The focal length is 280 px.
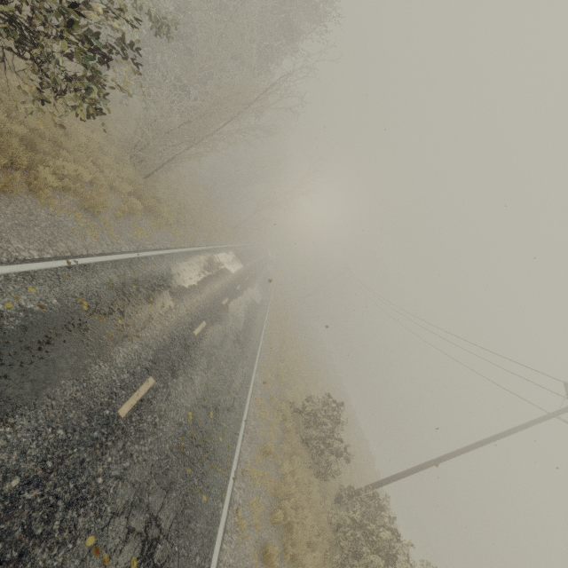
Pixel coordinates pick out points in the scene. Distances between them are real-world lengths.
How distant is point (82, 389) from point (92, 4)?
6811 millimetres

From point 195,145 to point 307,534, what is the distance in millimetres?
17981

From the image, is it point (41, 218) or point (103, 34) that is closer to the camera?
point (41, 218)

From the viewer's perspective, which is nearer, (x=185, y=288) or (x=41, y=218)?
(x=41, y=218)

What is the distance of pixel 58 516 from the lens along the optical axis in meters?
3.97

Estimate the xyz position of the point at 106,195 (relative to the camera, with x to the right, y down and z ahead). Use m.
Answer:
(-7.25, -3.61, 11.62)

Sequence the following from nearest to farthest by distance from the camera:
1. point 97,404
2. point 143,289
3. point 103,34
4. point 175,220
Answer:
point 97,404 < point 143,289 < point 175,220 < point 103,34

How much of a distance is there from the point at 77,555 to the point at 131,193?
13.6m

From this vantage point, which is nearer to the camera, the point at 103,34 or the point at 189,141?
the point at 189,141

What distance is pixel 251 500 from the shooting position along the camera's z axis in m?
8.32

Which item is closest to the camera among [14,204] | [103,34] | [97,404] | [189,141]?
[97,404]

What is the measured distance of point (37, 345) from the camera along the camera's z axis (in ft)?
17.0

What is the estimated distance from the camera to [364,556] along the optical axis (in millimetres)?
9633

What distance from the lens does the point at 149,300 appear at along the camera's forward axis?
9.33 metres

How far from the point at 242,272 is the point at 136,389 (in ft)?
65.2

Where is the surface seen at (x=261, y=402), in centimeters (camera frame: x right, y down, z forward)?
(-105, 550, 1320)

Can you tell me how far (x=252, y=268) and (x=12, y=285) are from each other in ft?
88.8

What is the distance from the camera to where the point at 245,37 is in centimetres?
1605

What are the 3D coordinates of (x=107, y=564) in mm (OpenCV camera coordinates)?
(-2571, 4099, 4145)

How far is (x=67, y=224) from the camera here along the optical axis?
326 inches

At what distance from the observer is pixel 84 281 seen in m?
7.27

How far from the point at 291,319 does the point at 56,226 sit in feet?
98.7
